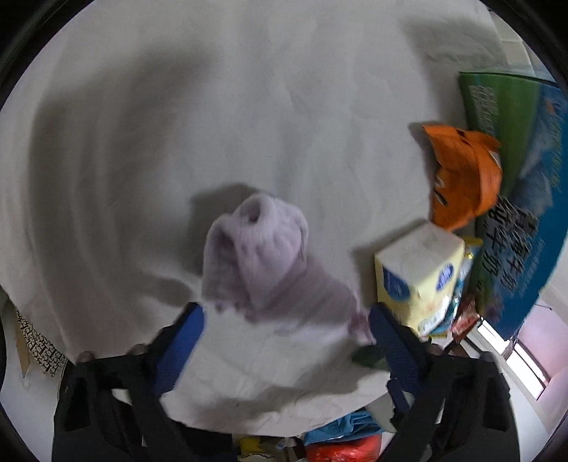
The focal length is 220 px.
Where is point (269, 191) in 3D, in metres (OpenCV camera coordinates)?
(-0.008, -0.025, 0.106)

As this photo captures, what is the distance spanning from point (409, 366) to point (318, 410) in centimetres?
28.7

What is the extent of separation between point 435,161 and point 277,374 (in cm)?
22.2

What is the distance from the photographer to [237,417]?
204 millimetres

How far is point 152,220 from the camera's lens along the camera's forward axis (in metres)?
0.093

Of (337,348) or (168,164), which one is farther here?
(337,348)

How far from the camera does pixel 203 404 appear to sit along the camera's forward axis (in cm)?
17.1

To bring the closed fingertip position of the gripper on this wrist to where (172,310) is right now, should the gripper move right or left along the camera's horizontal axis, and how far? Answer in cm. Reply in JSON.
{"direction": "left", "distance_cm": 7.0}

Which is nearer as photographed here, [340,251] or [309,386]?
[340,251]

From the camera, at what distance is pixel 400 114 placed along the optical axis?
0.345 ft

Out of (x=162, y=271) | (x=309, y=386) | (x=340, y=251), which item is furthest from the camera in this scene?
(x=309, y=386)

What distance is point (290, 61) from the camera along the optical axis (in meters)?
0.076

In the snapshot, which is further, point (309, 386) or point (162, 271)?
point (309, 386)

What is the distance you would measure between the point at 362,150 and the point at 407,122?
4.4cm

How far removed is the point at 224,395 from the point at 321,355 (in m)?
0.104

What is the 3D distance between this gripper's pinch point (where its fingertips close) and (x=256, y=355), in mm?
60

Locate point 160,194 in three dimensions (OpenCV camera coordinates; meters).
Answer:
(-0.059, -0.023, 0.089)

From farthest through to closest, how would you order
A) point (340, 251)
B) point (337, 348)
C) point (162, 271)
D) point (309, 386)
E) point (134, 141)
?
1. point (309, 386)
2. point (337, 348)
3. point (340, 251)
4. point (162, 271)
5. point (134, 141)

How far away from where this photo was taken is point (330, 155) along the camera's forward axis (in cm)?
10.5

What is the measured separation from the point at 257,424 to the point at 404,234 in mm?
306

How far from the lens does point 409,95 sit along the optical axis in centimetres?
10.1

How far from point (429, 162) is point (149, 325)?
22.7 cm

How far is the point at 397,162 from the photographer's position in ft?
0.387

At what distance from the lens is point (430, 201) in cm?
14.3

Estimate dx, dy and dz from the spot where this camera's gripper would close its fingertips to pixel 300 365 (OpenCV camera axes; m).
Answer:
(0.013, 0.076, 0.042)

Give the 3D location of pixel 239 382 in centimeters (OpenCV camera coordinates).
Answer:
(-4.2, 12.6, 16.3)

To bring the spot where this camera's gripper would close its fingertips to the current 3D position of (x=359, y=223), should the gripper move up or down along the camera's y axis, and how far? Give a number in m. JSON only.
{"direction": "up", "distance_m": 0.047}
